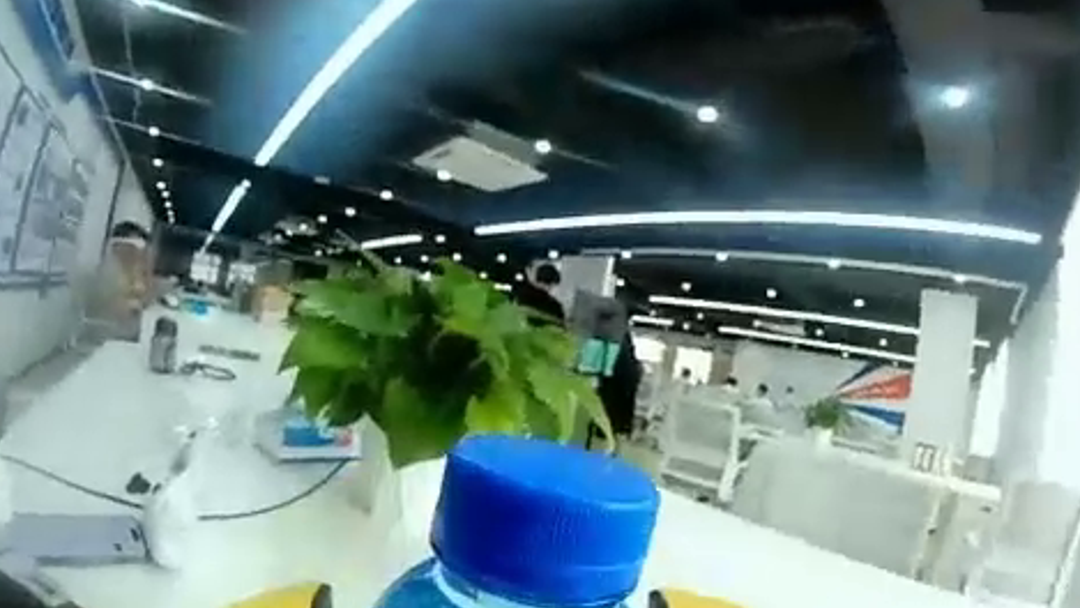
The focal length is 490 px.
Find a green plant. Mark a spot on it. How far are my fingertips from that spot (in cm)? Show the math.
Where the fingertips would meet: at (531, 556), depth ≈ 12.8 cm
Green plant: at (434, 355), depth ≈ 46.8 cm
Forward = object depth − fingertip depth = 46.8 − 12.8 = 34.0 cm
Right of the fingertips ≈ -6.6 cm
Down from the fingertips ≈ -5.7 cm
Distance = √(forward² + right² + down²) = √(34.0² + (-6.6)² + (-5.7)²) = 35.1 cm
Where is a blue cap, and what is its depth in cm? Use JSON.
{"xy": [542, 521], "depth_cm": 7.4}
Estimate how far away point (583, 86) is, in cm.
278.4
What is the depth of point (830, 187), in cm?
279.6
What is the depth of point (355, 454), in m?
0.750
